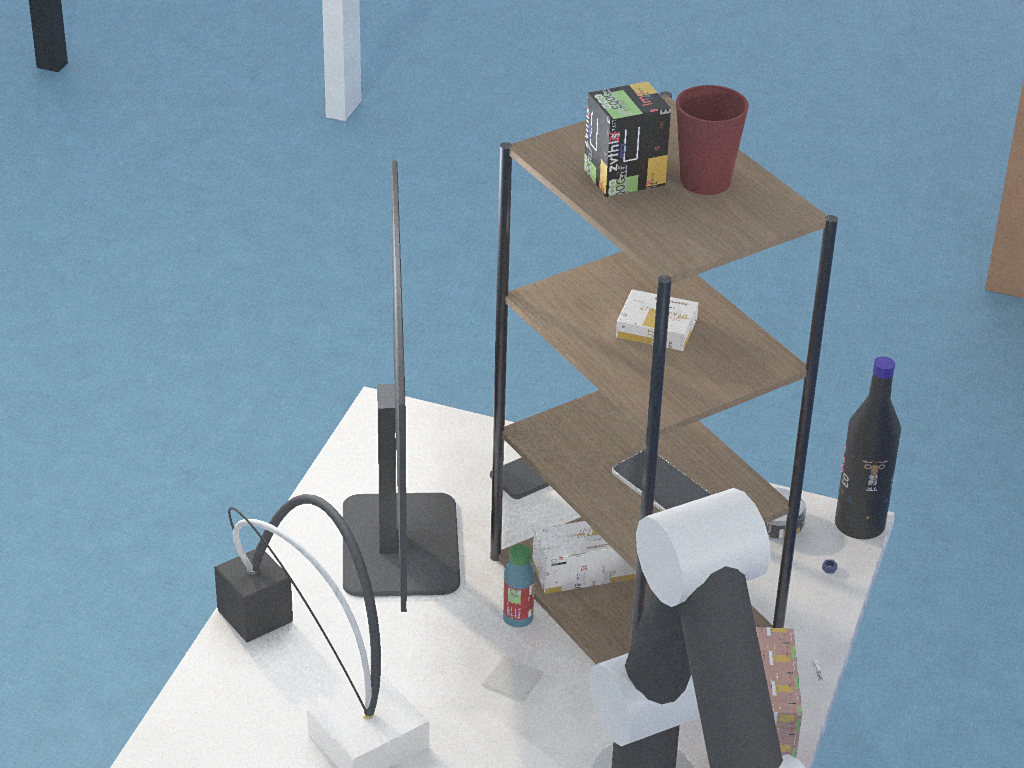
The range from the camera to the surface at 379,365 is 17.2 ft.
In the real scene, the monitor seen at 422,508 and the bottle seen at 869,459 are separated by 2.2 ft, point to point.
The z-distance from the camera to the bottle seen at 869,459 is 10.9 ft.
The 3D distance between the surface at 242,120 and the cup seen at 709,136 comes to 11.4 ft.
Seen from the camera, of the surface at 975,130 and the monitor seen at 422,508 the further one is the surface at 975,130.
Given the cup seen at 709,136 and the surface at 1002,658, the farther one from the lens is the surface at 1002,658.
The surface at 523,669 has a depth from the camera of 10.4 ft.
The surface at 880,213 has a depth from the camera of 19.0 ft.
